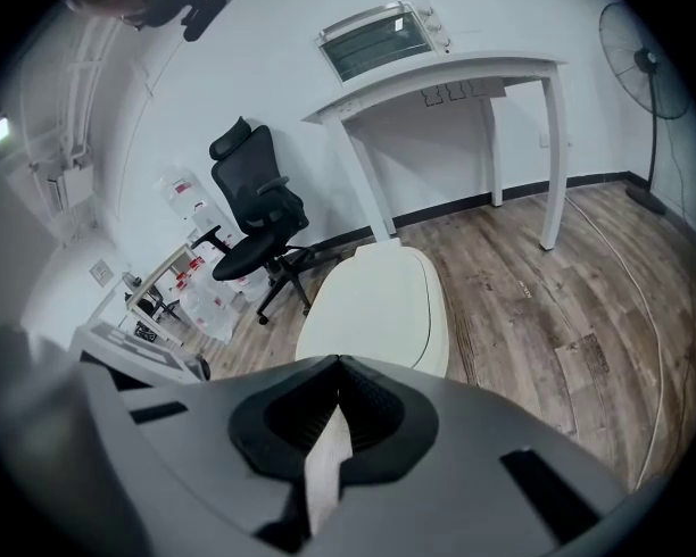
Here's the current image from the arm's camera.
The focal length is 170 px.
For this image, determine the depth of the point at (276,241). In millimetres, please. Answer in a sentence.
Looking through the camera, the point at (276,241) is about 684 mm away.
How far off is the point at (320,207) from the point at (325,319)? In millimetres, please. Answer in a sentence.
As the crow flies, the point at (325,319) to the point at (320,207) is 1117 mm.
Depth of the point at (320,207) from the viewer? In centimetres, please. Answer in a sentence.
The point at (320,207) lies at roughly 120.7 cm from the camera.
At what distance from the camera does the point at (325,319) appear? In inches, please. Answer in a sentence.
The estimated depth of the point at (325,319) from the camera is 10.8 in.
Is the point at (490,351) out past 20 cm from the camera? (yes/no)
yes
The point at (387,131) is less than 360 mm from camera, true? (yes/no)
no
